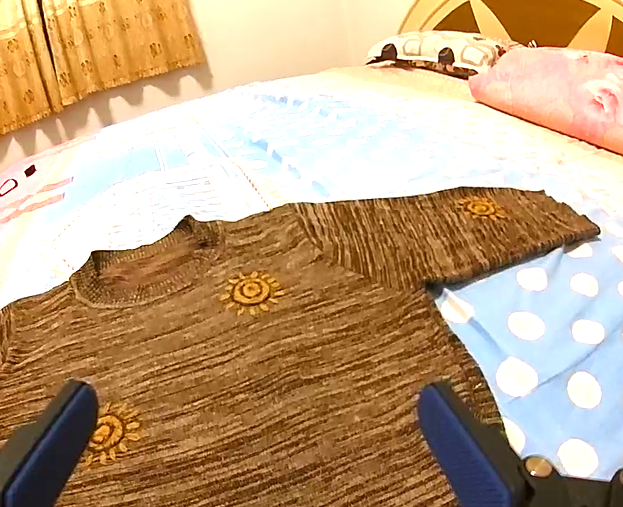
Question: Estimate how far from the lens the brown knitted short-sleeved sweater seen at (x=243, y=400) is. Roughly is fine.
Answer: Approximately 225 millimetres.

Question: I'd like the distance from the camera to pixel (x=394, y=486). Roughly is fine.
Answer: Approximately 170 millimetres.

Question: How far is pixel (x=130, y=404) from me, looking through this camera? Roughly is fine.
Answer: Approximately 223 millimetres.

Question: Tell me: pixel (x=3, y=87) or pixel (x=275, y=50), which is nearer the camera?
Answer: Pixel (x=3, y=87).

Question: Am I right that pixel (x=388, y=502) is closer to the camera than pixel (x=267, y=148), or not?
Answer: Yes.

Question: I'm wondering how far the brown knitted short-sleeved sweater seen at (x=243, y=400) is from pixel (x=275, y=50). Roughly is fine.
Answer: Approximately 2256 millimetres.

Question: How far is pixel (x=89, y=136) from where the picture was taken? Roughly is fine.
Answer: Approximately 1121 millimetres.

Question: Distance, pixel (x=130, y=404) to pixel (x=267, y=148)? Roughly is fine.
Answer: Approximately 503 millimetres.

